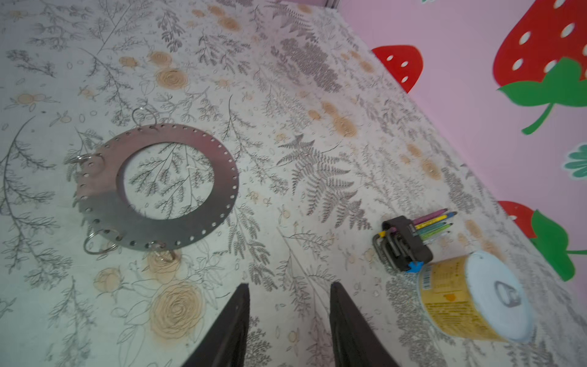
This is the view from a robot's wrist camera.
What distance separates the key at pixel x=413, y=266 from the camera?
23.5cm
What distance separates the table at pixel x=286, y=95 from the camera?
33.7cm
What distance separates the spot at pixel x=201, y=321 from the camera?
16.8cm
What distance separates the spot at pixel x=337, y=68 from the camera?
42.8cm
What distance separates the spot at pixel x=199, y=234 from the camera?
19.8cm
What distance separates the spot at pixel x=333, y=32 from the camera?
50.6cm
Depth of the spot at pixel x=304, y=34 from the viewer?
45.5cm
